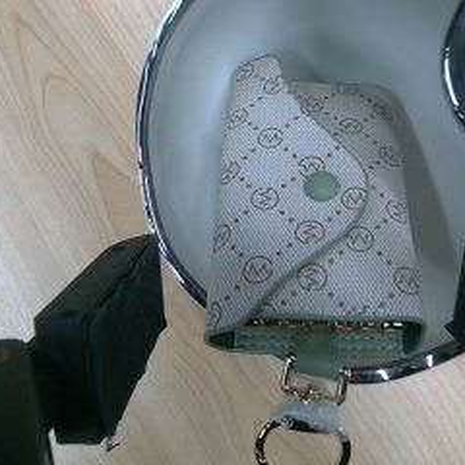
[request] For the beige patterned key pouch at (316, 291), is its width over 8.7 centimeters? Answer yes or no.
[reply] No
[request] What distance separates the beige patterned key pouch at (316, 291) from the camera, in centimeters? A rough figure will do. Just the number.
[reply] 12
